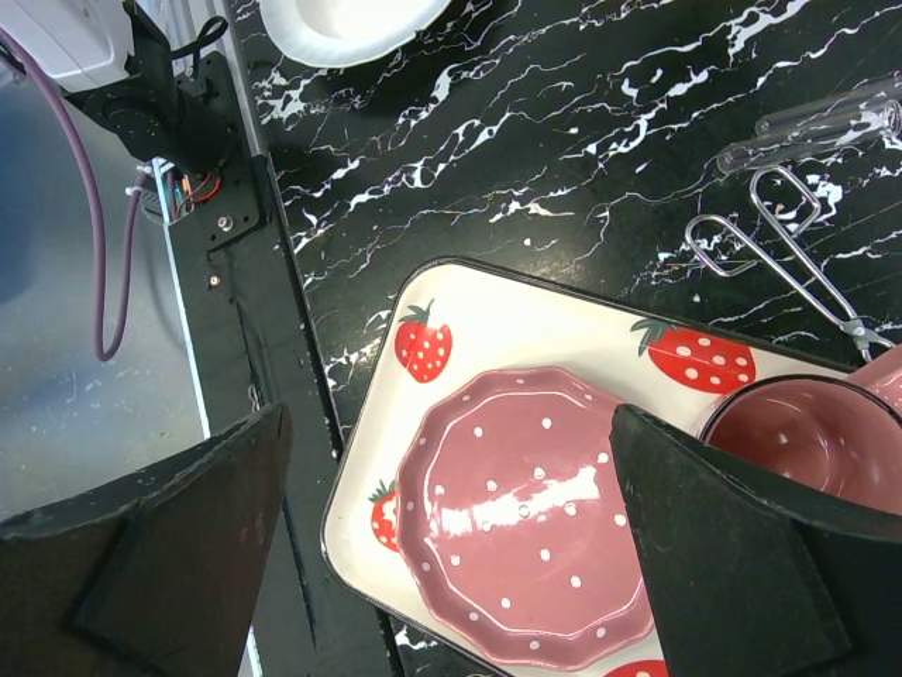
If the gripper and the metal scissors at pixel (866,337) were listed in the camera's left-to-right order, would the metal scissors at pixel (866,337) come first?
no
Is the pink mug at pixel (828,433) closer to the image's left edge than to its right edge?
no
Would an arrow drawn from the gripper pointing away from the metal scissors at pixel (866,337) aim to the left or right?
left
